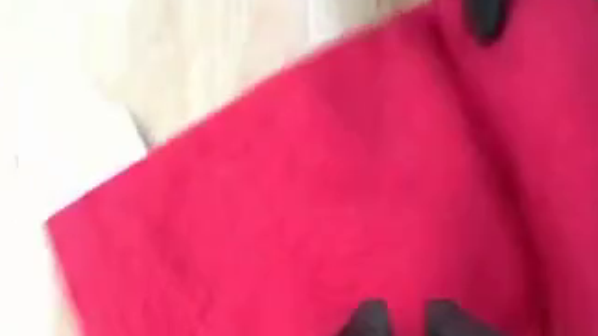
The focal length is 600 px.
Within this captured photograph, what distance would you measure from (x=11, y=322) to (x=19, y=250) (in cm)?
2.5

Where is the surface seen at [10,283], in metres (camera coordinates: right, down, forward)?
(-0.097, 0.039, 0.206)

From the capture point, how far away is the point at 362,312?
97 millimetres

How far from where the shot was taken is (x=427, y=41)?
0.180 metres

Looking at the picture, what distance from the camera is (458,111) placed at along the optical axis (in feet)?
0.556

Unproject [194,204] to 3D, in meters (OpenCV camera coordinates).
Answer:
(-0.032, 0.012, 0.189)

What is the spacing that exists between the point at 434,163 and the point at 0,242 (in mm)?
150

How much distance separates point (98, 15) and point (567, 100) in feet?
0.566

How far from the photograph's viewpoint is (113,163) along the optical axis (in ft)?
0.692

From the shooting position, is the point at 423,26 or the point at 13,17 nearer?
the point at 423,26

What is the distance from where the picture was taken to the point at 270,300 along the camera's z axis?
0.170 m

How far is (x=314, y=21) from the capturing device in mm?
209

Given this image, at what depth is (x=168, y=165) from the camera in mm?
198

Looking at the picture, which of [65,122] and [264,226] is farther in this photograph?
[65,122]

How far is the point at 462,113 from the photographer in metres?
0.169

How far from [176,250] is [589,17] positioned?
13.5 centimetres

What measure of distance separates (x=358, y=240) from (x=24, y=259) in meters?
0.117

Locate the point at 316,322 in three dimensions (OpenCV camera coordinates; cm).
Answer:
(0.5, 4.3, 16.3)

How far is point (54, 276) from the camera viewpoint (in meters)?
0.202

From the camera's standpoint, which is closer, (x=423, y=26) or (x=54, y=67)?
(x=423, y=26)
